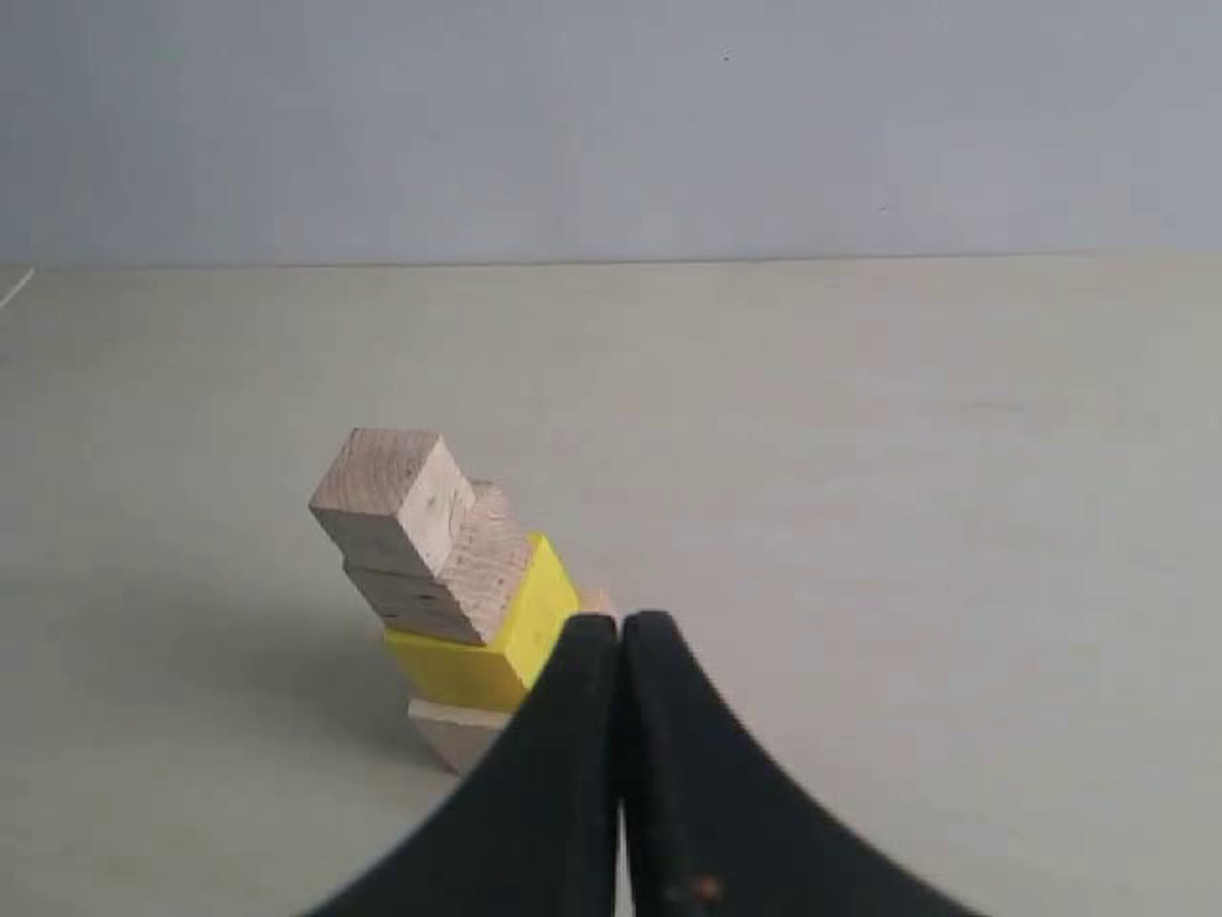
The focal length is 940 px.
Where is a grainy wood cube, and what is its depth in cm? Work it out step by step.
Position in the image: (392, 501)
Edges: (330, 469), (461, 530)
Apparent span = sqrt((461 - 330)^2 + (530 - 469)^2) = 145 px
True span: about 5.4 cm
Distance = focal length * true span / apparent span = 940 * 5.4 / 145 = 35.0 cm
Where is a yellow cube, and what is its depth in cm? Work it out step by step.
Position in the image: (489, 677)
Edges: (419, 691), (574, 586)
Apparent span = sqrt((574 - 419)^2 + (691 - 586)^2) = 187 px
True span: about 8.5 cm
Distance = focal length * true span / apparent span = 940 * 8.5 / 187 = 42.7 cm
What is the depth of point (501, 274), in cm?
78.8
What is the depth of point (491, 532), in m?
0.377
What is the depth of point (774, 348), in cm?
65.7
